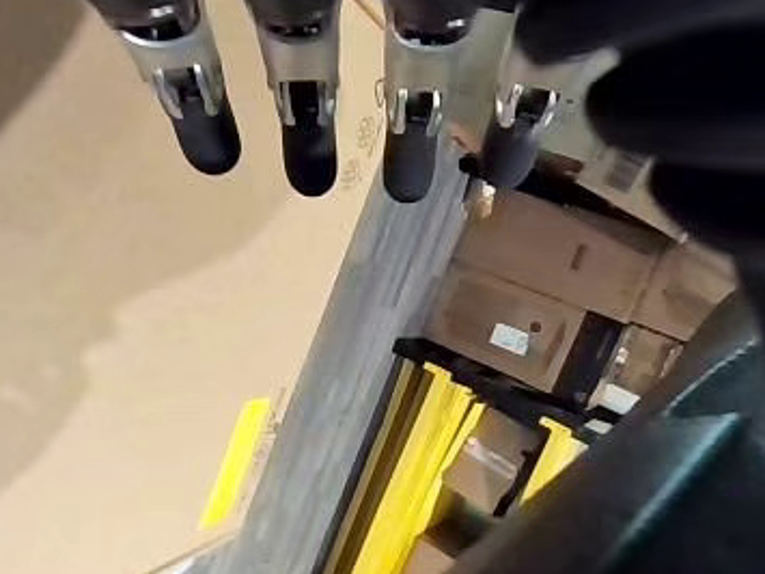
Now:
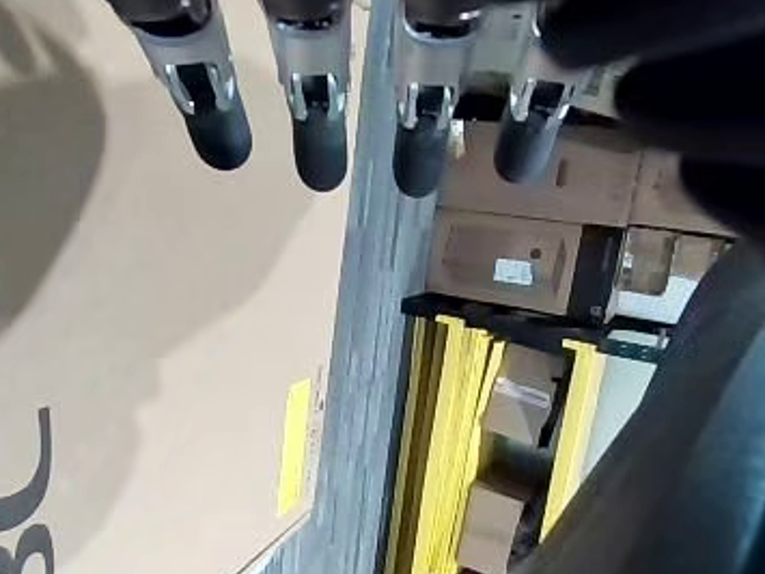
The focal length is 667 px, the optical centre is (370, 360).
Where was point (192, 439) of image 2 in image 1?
[125, 433]
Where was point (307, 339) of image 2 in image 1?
[272, 362]
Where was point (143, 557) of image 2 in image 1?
[41, 541]
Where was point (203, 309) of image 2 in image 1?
[169, 309]
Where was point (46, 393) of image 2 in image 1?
out of view
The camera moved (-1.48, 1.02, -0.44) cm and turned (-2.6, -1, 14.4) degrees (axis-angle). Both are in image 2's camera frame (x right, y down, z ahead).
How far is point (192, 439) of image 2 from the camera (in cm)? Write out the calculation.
In image 1: (125, 433)
Lens distortion: small
Without the rotation = (125, 433) rotated by (2.6, 1, -14.4) degrees = (161, 459)
Parallax in x = 161 - 192 = -31 px
Pixels from centre = 161 - 370 = -209 px
Depth = (focal length × move right - pixels from centre × move ahead) / parallax = (667 × (-1.48) - (-209) × (-0.44)) / (-31) = (-987.16 - 91.96) / (-31) = -1079.12 / (-31) = 34.8 cm
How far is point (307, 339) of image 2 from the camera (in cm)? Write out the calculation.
In image 1: (272, 362)
Lens distortion: small
Without the rotation = (272, 362) rotated by (2.6, 1, -14.4) degrees = (284, 355)
Parallax in x = 284 - 307 = -23 px
Pixels from centre = 284 - 370 = -86 px
Depth = (focal length × move right - pixels from centre × move ahead) / parallax = (667 × (-1.48) - (-86) × (-0.44)) / (-23) = (-987.16 - 37.84) / (-23) = -1025 / (-23) = 44.6 cm
